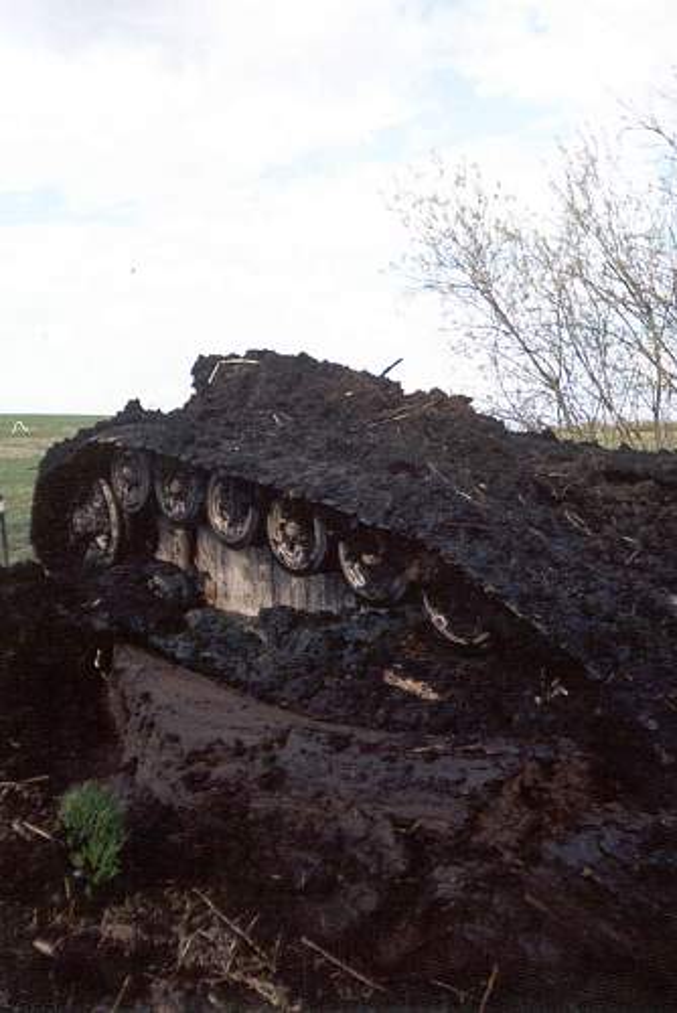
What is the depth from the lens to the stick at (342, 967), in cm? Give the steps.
Opposite edges: (299, 939), (384, 992)
Actual size parallel to the image plane ≈ 31.2 cm
Apparent size = √((384 − 299)² + (992 − 939)²) = 100 px
Focal length ≈ 1170 px
Distance = focal length × actual size / apparent size = 1170 × 31.2 / 100 = 365.0 cm
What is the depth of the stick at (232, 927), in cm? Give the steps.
Opposite edges: (192, 889), (272, 964)
Actual size parallel to the image plane ≈ 35.8 cm
Apparent size = √((272 − 192)² + (964 − 889)²) = 110 px
Distance = focal length × actual size / apparent size = 1170 × 35.8 / 110 = 380.8 cm
